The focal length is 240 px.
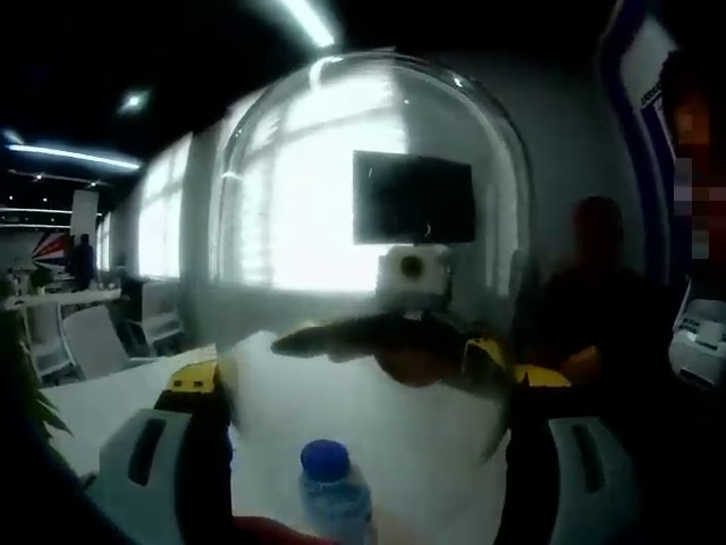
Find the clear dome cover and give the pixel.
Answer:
(374, 203)

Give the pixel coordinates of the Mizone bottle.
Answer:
[332, 491]

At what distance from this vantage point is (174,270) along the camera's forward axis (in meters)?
2.014

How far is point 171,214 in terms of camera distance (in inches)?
80.84

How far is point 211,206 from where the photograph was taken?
1.831 meters

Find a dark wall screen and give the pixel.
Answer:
(414, 196)

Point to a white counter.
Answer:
[115, 397]
